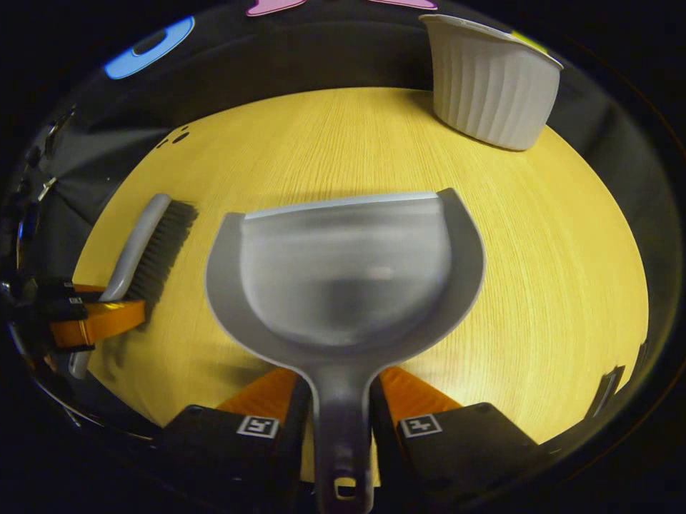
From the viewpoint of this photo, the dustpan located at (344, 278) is 16.1cm away.
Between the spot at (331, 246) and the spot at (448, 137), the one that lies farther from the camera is the spot at (448, 137).
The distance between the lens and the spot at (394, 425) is 6.7cm.
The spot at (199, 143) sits 33.6cm from the camera.
